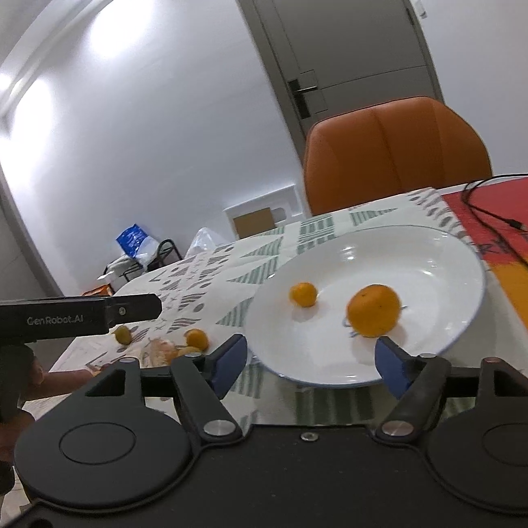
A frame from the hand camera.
how far away is the small orange from the camera in this shot

292 mm

Judging from the image, how far is the small orange seen at (304,293) from the white plate seen at (435,252)?

131 mm

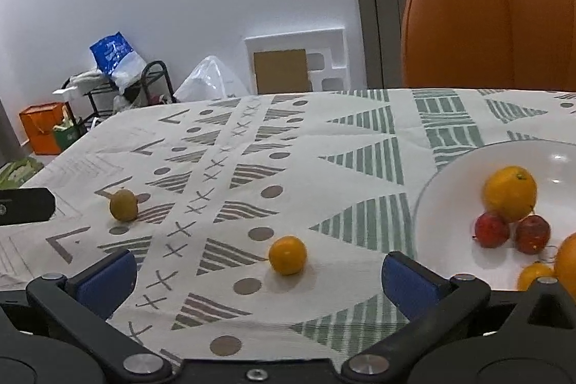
how far away is the white plate from the camera in this shot

234 mm

Judging from the image, how far is the white plate seen at (447,182) from the small orange seen at (288,255)?

116 mm

